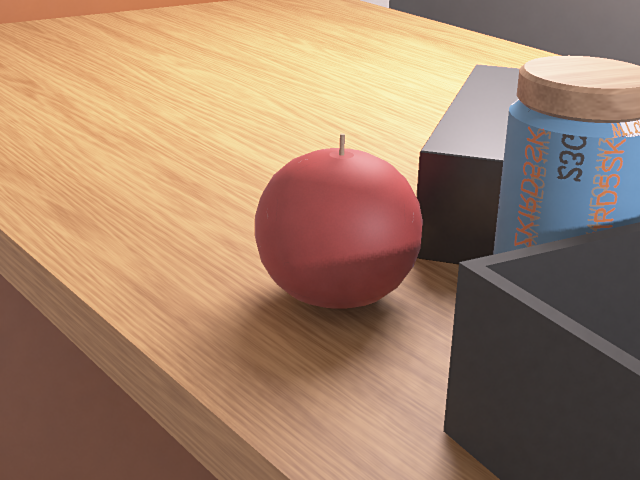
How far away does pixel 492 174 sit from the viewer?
1.822 feet

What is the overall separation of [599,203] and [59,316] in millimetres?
277

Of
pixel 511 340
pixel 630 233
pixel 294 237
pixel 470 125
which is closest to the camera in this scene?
pixel 511 340

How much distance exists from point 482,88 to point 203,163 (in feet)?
0.628

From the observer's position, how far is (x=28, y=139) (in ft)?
2.467

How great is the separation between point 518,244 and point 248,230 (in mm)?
186

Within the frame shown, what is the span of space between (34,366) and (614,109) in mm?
950

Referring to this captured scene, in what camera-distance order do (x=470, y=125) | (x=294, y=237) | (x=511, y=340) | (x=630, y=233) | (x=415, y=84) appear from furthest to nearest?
(x=415, y=84) → (x=470, y=125) → (x=294, y=237) → (x=630, y=233) → (x=511, y=340)

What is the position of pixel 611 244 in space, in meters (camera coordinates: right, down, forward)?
(0.118, 0.002, 0.430)

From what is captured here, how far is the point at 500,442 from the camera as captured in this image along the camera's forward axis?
0.397 m

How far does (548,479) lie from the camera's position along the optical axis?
0.376 metres

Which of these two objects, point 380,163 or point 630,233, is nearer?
point 630,233

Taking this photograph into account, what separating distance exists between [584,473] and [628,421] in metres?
0.032

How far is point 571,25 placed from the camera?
1.180 m

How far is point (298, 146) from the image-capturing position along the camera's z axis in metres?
0.758

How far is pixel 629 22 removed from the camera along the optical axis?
1.118m

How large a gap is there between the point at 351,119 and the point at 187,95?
0.467ft

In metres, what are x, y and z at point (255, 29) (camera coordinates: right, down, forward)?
(-0.067, -0.218, 1.106)

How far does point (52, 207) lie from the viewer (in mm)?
637

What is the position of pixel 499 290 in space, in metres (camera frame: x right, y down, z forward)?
(0.064, 0.018, 0.382)

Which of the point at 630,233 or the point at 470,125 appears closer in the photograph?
the point at 630,233

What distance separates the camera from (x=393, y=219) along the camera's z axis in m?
0.491

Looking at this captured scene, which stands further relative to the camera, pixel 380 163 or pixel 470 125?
pixel 470 125
